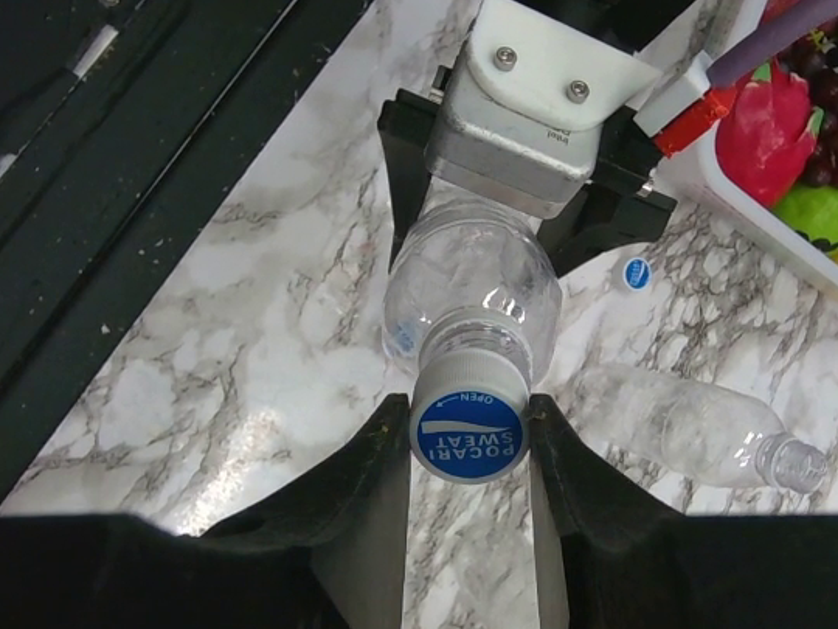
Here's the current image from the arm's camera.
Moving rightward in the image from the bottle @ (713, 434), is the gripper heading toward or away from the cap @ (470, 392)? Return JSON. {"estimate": "away from"}
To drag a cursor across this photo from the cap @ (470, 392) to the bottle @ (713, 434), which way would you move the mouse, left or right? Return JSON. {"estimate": "right"}
